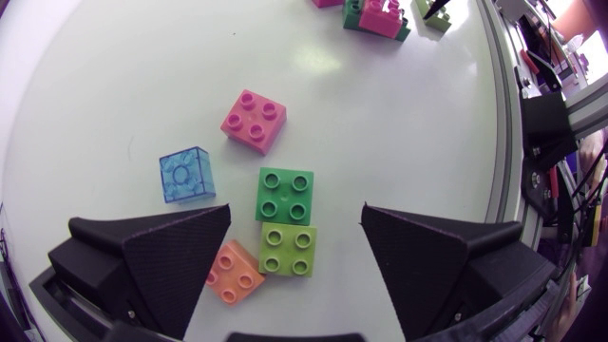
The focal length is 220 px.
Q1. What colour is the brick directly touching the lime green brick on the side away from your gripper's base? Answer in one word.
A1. Green

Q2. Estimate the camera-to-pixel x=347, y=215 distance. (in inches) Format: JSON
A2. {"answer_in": 5.4}

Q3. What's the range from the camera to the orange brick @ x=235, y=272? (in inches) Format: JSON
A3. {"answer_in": 4.3}

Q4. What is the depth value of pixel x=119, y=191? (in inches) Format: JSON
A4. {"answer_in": 5.4}

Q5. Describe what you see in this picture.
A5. Several colourful toy building bricks, including pink, green, orange and clear blue ones, lie on a white table between two black gripper fingers, with clutter off to the right.

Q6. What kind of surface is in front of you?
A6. It is a smooth, white tabletop.

